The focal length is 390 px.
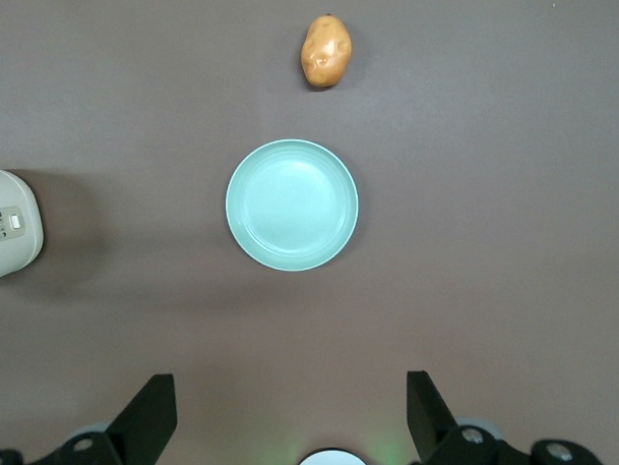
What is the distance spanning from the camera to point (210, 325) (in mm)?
649

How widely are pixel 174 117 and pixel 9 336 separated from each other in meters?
0.461

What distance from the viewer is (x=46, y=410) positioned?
68.3 cm

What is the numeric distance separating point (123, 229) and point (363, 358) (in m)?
0.442

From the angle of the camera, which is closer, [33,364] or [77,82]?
[77,82]

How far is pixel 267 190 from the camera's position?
0.595 meters

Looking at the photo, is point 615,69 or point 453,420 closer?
point 453,420

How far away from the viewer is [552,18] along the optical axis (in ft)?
1.810

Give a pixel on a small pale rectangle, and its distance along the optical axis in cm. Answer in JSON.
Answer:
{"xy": [13, 223], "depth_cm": 55.0}

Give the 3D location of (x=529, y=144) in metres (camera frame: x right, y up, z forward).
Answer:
(0.334, 0.133, 0.584)

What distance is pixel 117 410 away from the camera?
681 mm

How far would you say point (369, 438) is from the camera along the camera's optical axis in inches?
26.78

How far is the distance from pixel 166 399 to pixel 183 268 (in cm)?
52.3

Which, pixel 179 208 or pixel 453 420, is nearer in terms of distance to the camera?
pixel 453 420

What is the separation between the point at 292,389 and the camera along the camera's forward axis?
0.667m

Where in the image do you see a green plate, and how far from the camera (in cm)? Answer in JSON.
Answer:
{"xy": [292, 206], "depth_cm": 59.9}

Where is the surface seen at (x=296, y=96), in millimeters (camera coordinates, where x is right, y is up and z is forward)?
(-19, 202, 580)

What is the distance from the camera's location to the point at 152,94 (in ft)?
1.917

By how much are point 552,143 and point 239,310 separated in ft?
1.820
